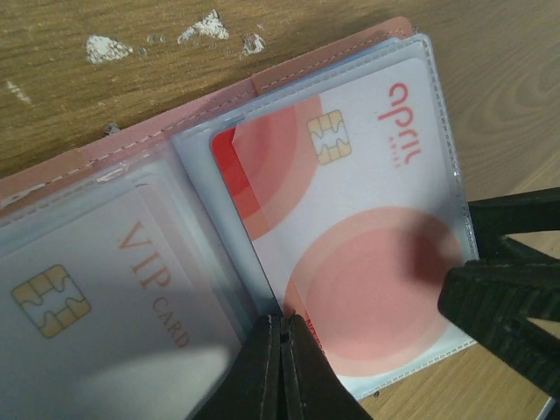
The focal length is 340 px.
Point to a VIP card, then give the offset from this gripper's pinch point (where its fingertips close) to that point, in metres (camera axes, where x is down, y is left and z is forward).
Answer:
[97,288], offset (-0.020, 0.036, -0.029)

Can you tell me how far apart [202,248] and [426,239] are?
60mm

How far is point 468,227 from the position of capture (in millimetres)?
96

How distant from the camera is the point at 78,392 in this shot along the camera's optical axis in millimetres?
66

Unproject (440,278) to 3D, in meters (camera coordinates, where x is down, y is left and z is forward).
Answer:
(0.019, -0.047, 0.099)

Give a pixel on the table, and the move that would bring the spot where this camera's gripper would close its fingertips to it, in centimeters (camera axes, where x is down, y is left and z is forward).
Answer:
(490, 105), offset (-8.2, -9.3, 5.6)

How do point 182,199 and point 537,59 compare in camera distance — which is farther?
point 537,59

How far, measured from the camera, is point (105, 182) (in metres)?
0.07

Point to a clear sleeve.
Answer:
[442,131]

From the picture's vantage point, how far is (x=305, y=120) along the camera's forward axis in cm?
7.8

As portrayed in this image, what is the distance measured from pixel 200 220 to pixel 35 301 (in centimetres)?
3.4

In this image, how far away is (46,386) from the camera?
0.06 meters

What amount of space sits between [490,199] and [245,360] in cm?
8.5

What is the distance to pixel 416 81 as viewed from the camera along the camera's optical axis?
3.19 inches

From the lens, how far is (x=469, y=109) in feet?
0.47

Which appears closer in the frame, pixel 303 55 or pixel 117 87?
pixel 117 87

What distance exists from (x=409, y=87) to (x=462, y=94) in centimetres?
7.5

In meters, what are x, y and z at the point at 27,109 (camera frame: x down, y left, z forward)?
(-0.020, 0.048, 0.065)

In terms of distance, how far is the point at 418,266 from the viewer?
96 mm

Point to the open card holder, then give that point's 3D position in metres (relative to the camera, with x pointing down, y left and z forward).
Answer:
[123, 153], at (-0.013, 0.032, 0.071)

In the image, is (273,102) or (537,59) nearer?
(273,102)
